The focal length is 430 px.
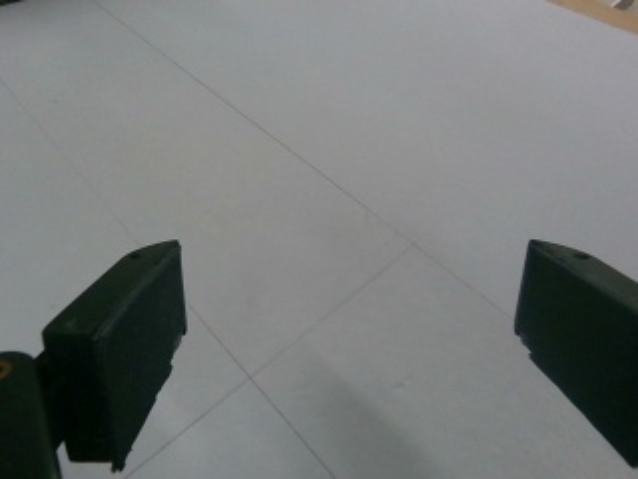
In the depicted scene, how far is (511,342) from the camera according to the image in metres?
0.171

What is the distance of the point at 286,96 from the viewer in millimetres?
266

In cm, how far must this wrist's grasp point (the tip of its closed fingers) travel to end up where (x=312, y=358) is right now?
6.4

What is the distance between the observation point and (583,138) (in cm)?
25.6

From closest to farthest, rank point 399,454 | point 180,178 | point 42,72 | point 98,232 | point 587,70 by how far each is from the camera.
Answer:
point 399,454
point 98,232
point 180,178
point 42,72
point 587,70

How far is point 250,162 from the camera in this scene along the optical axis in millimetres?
228

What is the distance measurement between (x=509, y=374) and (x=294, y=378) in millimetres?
81

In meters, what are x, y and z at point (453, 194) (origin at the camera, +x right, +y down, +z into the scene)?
(0.068, -0.023, 0.222)

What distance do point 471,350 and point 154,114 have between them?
0.207 m

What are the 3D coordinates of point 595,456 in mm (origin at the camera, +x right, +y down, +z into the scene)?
(93, 73, 147)

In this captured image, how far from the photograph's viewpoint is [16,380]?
0.061 meters

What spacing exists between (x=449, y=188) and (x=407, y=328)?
3.40 inches

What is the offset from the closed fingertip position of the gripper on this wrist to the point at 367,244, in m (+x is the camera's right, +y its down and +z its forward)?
(0.016, -0.004, 0.086)

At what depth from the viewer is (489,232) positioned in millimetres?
207

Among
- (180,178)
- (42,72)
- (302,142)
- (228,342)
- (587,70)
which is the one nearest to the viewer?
(228,342)

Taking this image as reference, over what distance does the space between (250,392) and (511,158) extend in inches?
7.31

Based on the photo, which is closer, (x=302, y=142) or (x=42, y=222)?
(x=42, y=222)

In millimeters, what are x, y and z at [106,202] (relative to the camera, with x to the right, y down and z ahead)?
(-101, -18, 204)

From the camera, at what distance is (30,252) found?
18.3 cm

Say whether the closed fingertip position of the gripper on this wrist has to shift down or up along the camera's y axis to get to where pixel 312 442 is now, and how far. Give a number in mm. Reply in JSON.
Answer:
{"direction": "down", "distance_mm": 61}

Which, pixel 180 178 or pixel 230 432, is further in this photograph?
pixel 180 178

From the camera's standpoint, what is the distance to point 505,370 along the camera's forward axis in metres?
0.164

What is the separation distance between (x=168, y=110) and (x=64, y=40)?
114mm

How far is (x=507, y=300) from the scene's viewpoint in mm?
183

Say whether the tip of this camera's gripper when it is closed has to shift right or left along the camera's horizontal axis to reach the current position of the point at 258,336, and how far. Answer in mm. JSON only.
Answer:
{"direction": "left", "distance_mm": 30}

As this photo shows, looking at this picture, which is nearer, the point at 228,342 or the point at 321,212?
the point at 228,342

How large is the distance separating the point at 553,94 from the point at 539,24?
101 mm
